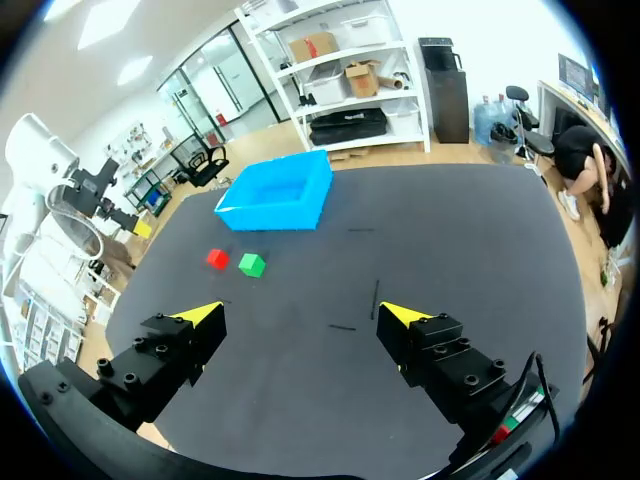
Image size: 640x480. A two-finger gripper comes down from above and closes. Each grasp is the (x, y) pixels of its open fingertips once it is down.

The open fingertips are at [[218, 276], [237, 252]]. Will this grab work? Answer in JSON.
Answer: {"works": false, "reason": "misses"}

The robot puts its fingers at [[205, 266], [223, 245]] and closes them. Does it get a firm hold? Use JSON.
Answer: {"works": false, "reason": "misses"}

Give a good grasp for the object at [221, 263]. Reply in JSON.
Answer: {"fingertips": [[211, 271], [228, 250]]}

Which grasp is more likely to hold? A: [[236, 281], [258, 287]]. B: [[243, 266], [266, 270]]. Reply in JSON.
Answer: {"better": "B", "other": "misses"}

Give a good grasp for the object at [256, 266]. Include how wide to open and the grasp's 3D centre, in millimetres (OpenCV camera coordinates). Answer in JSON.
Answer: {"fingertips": [[237, 283], [271, 252]], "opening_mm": 85, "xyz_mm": [-96, 62, 370]}

